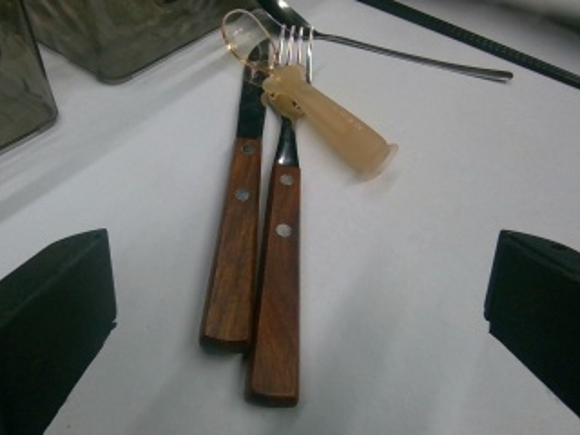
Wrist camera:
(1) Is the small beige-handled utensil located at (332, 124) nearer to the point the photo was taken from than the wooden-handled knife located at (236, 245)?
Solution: nope
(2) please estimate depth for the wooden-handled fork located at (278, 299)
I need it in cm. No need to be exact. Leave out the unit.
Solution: 13
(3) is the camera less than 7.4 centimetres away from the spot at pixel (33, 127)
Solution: nope
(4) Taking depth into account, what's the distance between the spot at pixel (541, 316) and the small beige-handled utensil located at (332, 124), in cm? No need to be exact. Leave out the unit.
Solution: 14
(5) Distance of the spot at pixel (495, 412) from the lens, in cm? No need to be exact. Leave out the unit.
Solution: 14
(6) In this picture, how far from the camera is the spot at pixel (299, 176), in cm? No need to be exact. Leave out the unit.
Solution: 17
